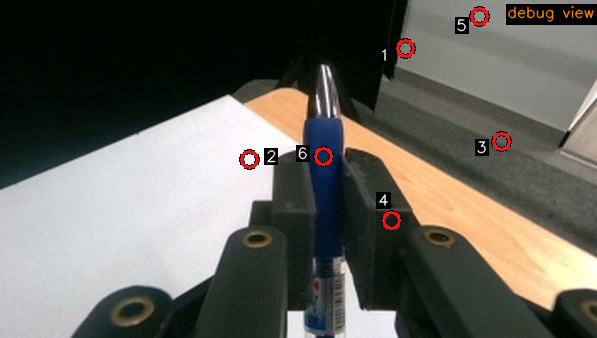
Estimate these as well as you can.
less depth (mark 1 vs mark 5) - mark 5
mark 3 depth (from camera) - 140cm
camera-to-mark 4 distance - 7cm
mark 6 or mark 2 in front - mark 6
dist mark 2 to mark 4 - 31cm
